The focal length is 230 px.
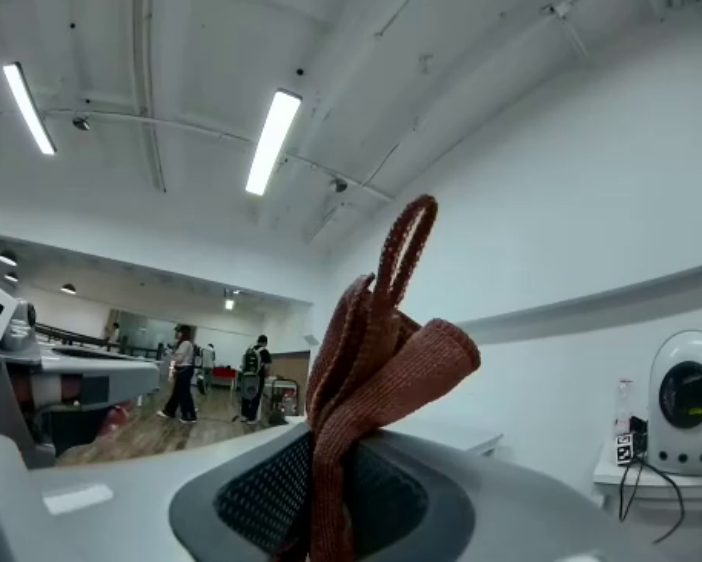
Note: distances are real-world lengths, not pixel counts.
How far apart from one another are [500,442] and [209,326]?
234.13 inches

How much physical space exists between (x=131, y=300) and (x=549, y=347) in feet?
23.463

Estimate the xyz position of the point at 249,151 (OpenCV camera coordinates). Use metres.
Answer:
(-1.063, -1.435, 2.262)

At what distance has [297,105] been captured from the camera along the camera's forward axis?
144.1cm

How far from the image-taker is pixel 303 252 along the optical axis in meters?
3.621

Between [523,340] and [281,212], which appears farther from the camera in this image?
[281,212]

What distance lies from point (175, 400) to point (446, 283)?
386.7 cm

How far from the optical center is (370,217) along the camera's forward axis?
2886 millimetres

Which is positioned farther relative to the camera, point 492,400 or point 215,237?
point 215,237

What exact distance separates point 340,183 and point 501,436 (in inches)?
93.41

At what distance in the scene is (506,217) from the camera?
1355 millimetres

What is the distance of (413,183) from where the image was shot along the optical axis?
2.290m

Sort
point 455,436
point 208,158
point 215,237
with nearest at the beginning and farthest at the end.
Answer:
point 455,436 → point 208,158 → point 215,237

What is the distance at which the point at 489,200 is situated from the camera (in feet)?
4.896

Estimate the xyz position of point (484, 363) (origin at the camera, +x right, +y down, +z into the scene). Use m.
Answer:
(0.882, 0.513, 1.351)

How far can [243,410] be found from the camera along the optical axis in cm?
321.8

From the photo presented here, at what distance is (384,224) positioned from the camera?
101.19 inches

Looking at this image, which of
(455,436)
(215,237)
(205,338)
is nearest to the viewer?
(455,436)

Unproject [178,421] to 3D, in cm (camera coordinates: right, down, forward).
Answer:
(-248.9, 197.5, 245.5)

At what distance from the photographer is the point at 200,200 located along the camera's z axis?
300.9 cm

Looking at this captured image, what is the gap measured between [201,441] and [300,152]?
3.389 m

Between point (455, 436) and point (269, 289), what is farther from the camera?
point (269, 289)

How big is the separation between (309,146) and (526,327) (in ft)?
7.766
